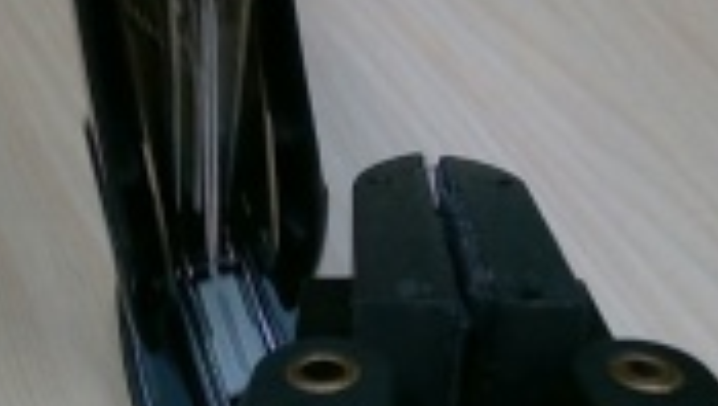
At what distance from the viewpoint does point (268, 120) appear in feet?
0.639

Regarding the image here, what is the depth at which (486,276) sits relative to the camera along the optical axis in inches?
3.29

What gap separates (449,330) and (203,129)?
118mm

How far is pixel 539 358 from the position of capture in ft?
0.260

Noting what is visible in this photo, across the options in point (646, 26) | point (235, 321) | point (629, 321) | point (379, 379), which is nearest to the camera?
point (379, 379)

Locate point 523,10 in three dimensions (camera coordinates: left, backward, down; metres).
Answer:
(-0.061, -0.330, -0.072)

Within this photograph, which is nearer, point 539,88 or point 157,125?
point 157,125

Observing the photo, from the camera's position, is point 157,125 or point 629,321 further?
point 629,321

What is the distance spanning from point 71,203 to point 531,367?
21.7 cm

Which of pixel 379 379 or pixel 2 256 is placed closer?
pixel 379 379

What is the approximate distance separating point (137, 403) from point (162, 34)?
0.109 metres

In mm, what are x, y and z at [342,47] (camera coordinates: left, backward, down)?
(6, -311, -55)

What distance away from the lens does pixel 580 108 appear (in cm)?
31.4

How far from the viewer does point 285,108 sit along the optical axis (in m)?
0.194

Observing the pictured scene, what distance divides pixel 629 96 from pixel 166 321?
189mm

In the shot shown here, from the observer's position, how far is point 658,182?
1.001ft

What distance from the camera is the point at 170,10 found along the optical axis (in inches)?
6.54

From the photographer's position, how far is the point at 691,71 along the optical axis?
1.082 feet

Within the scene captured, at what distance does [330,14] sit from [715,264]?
0.513ft

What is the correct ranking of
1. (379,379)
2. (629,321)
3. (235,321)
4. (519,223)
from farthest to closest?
(629,321), (235,321), (519,223), (379,379)

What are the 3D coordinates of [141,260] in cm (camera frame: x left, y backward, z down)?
(5.0, -20.7, 1.3)

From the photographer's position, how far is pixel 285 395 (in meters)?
0.069

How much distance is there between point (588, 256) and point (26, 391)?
17.4 centimetres
